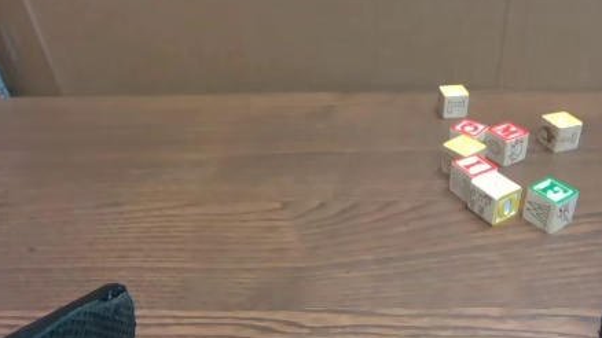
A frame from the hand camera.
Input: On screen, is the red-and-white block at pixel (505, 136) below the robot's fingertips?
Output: No.
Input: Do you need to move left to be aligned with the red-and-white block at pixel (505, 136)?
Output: No.
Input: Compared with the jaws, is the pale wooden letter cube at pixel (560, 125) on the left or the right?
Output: Right.
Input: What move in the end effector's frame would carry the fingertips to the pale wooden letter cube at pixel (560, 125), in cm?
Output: Right 20.2 centimetres / down 10.3 centimetres / forward 34.9 centimetres.
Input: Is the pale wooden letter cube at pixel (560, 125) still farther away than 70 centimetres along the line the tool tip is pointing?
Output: No.
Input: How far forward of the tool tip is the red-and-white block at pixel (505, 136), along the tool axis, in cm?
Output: 32.6 centimetres.
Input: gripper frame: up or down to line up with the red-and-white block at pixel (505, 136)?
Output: Down.
